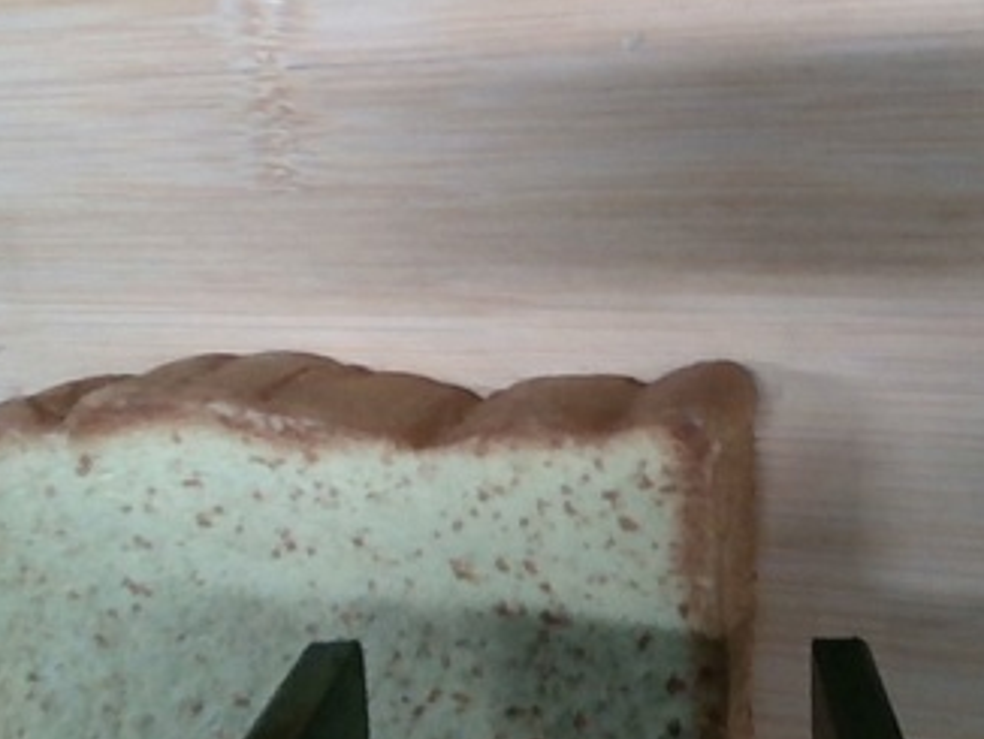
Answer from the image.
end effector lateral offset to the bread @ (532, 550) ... 7 millimetres left
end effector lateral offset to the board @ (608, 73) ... 3 millimetres right
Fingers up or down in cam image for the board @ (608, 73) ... up
